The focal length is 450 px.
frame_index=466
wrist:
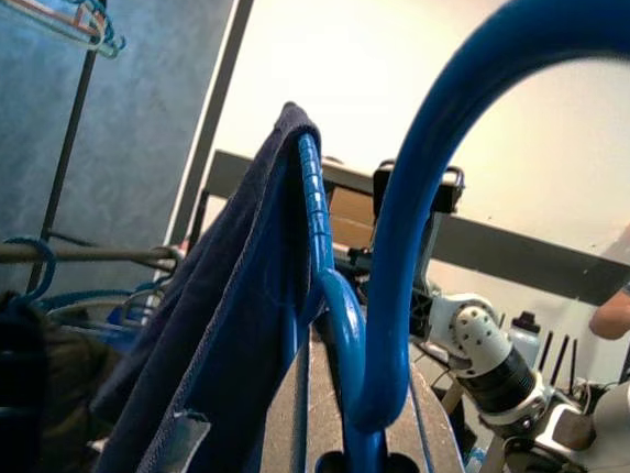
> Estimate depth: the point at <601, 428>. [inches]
13.9
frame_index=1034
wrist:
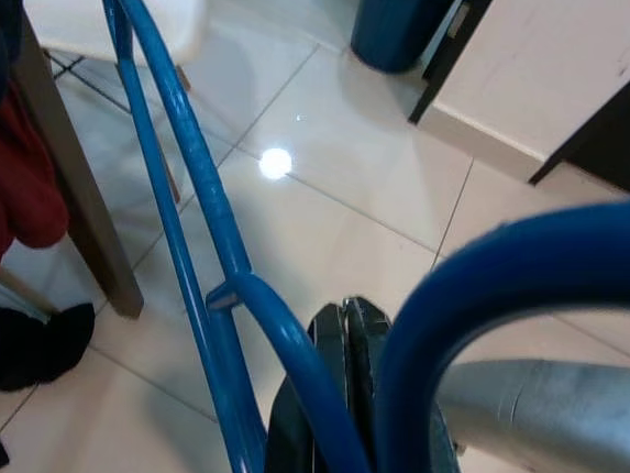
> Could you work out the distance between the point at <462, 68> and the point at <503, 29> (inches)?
4.5
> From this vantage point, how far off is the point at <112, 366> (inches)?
33.1
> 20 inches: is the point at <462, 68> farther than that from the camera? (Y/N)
Y
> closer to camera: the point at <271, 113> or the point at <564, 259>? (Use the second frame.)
point at <564, 259>
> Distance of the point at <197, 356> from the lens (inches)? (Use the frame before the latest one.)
4.8
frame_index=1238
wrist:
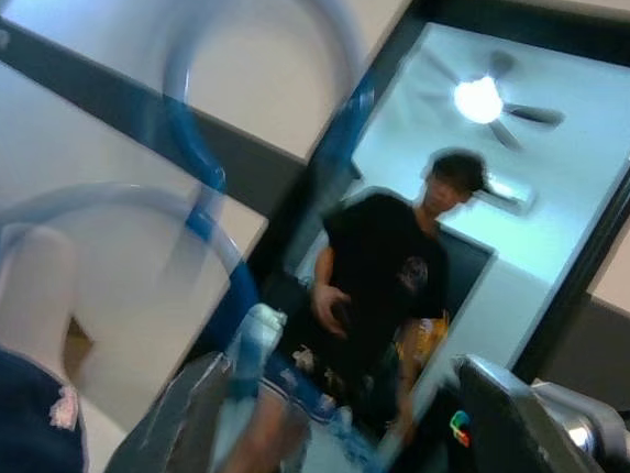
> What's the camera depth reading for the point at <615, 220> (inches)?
39.6
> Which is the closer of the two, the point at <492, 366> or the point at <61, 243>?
point at <492, 366>
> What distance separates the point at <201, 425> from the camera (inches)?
3.4
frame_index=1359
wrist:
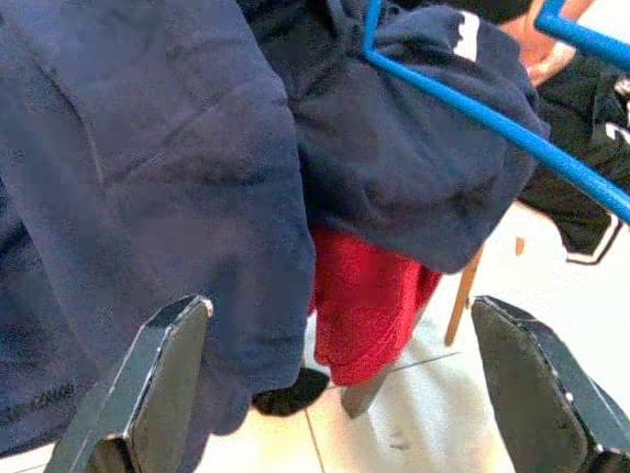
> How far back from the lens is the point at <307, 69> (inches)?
9.9
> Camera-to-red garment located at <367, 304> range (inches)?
11.9
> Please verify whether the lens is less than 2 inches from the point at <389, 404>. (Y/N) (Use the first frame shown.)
N
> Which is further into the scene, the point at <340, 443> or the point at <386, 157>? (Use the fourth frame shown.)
point at <340, 443>
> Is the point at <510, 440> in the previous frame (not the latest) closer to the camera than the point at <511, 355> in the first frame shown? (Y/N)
Y
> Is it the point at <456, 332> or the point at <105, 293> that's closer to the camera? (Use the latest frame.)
point at <105, 293>
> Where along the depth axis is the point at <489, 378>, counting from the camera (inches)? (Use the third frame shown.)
3.8
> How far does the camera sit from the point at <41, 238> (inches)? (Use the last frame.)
8.1
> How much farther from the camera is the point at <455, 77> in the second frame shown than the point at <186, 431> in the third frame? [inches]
36.9
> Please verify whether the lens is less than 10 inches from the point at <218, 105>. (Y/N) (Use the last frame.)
Y
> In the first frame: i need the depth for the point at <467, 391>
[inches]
15.8
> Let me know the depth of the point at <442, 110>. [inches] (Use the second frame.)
43.2
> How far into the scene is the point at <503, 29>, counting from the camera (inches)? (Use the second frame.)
35.5
